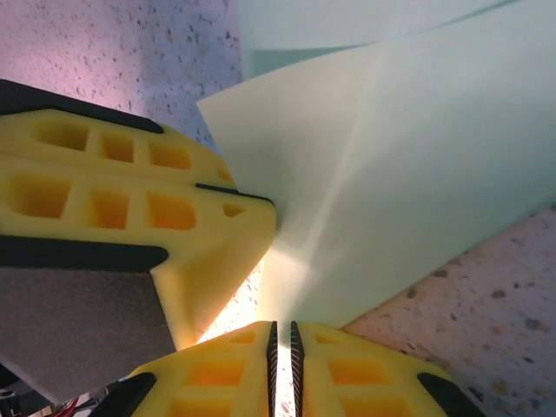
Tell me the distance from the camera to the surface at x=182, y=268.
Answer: It's about 2.3 inches away.
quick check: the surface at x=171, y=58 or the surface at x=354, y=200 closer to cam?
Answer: The surface at x=354, y=200 is closer to the camera.
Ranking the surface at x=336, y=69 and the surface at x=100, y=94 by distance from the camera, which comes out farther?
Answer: That's the surface at x=100, y=94.
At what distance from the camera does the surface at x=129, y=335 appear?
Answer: It's 2.6 inches away.
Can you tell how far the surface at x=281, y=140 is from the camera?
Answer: I'd estimate 3.3 inches.
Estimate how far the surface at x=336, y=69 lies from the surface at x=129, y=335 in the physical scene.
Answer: About 2.7 inches.
